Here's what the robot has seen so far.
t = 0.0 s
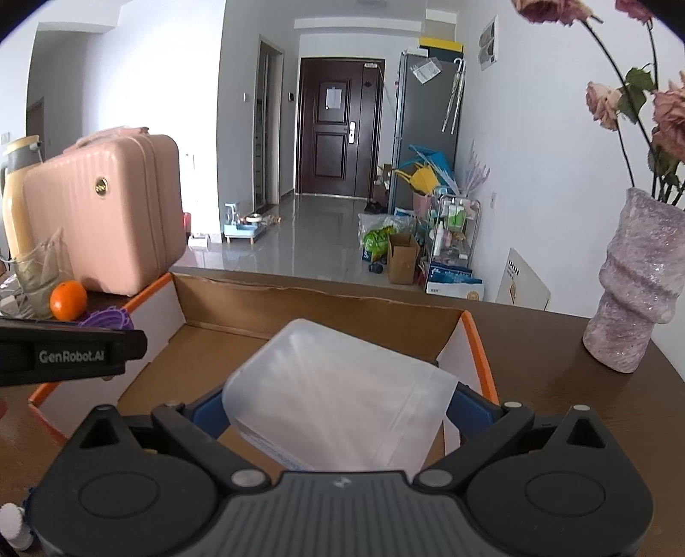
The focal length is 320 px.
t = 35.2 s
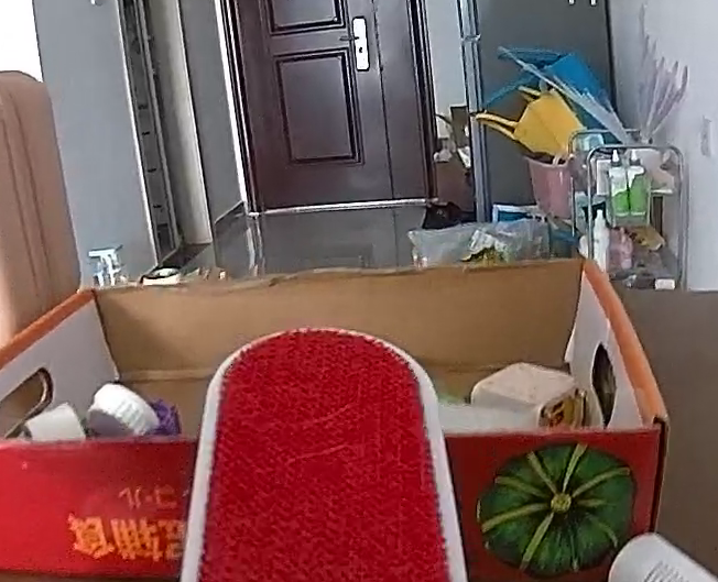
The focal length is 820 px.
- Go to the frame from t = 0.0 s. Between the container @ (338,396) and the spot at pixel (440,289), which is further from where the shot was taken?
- The spot at pixel (440,289)
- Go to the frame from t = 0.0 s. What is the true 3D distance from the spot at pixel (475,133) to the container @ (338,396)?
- Approx. 236 centimetres
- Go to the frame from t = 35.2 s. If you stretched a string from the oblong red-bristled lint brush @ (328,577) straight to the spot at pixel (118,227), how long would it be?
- Approx. 342 centimetres
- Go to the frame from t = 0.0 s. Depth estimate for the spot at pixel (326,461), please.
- Approx. 10 centimetres
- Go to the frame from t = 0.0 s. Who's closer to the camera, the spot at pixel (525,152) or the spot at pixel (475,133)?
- The spot at pixel (525,152)
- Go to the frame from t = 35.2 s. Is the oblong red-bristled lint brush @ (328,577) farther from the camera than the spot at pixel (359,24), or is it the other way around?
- The spot at pixel (359,24)
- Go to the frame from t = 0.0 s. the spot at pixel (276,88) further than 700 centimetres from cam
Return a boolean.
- False
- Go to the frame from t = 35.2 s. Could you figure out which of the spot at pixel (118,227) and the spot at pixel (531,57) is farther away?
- The spot at pixel (118,227)
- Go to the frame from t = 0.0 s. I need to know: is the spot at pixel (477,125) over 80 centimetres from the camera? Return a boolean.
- True
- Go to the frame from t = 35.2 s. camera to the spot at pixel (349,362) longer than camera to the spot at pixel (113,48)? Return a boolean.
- False
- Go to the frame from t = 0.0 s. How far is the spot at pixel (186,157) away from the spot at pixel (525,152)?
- Approx. 257 centimetres
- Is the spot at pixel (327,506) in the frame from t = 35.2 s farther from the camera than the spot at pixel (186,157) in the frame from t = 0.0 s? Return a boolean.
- False
